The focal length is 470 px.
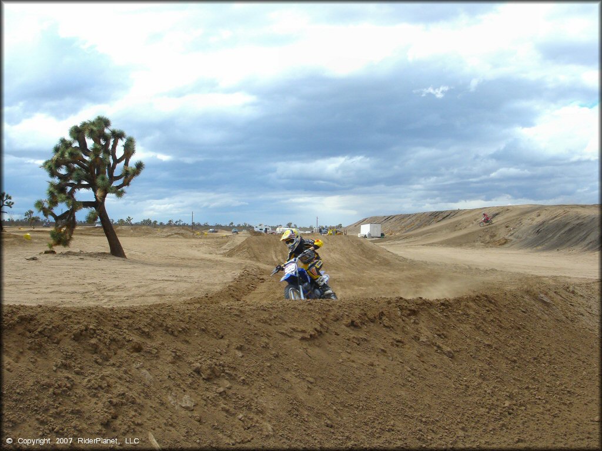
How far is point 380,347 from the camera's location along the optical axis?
7.57m

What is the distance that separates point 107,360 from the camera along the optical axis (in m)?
5.29

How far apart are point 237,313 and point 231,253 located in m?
22.8

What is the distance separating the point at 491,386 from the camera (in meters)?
7.80

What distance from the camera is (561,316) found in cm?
1212

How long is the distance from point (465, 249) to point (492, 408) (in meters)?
42.3

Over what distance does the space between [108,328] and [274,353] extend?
221 centimetres

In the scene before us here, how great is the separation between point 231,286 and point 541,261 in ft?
78.8

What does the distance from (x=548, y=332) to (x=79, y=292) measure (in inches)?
493

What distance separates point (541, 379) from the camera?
866cm

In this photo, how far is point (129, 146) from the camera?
24281 millimetres

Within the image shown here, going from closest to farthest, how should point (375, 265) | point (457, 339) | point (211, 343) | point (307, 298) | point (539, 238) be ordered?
point (211, 343), point (457, 339), point (307, 298), point (375, 265), point (539, 238)

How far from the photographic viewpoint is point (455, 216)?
257 feet

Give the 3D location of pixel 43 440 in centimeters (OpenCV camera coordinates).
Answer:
(-228, 191, 414)

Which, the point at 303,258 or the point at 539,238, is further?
the point at 539,238

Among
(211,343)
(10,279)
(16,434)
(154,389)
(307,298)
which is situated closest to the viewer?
(16,434)

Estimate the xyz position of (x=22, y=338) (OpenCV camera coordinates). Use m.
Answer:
(-3.00, 1.22, 5.05)

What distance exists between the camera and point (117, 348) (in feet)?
18.0

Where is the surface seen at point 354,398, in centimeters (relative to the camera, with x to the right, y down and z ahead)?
(72, 233, 630)

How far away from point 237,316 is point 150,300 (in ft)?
24.3

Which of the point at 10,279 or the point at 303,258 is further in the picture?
the point at 10,279

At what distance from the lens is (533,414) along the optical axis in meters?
7.44

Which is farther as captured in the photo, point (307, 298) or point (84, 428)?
point (307, 298)
